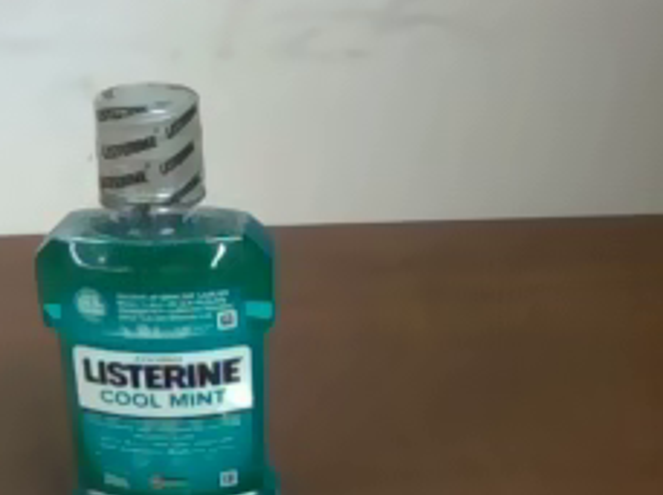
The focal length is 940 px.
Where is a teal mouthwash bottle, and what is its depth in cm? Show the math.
Position in the image: (157, 267)
Edge pixels: (57, 329), (268, 327)
Span in the image = sqrt((268 - 57)**2 + (329 - 327)**2) = 211 px
Real span ~ 7.1 cm
Distance = focal length * real span / span in the image = 940 * 7.1 / 211 = 31.6 cm
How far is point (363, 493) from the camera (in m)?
0.39
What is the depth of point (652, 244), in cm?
60.6
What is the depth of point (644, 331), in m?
0.51
